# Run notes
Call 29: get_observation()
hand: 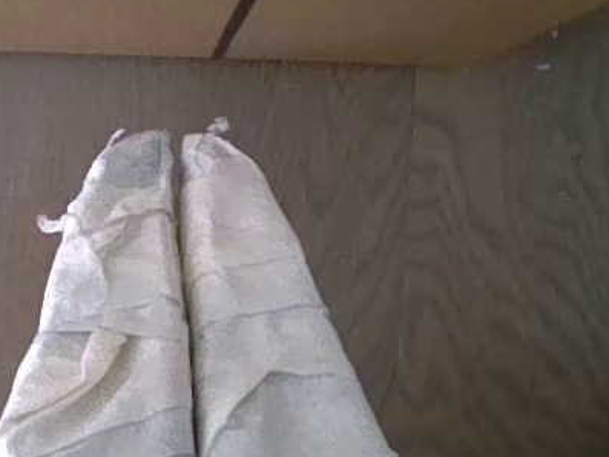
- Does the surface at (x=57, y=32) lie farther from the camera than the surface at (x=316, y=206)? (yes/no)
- no
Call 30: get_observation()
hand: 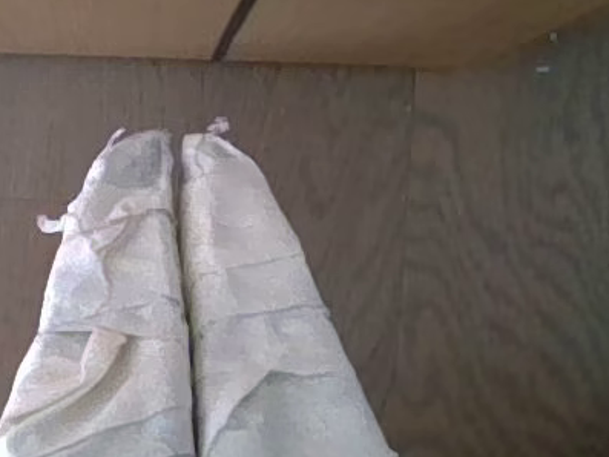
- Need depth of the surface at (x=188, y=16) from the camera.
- 495 mm
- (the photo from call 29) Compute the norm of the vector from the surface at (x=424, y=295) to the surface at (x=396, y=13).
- 208 mm
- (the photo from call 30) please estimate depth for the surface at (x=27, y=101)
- 599 mm
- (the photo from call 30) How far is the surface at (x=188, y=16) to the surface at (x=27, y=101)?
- 156 mm
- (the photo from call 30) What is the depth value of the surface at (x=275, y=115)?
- 630 mm
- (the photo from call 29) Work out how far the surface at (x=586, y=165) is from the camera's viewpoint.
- 667 mm
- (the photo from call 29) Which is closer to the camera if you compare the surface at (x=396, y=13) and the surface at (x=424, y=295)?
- the surface at (x=396, y=13)
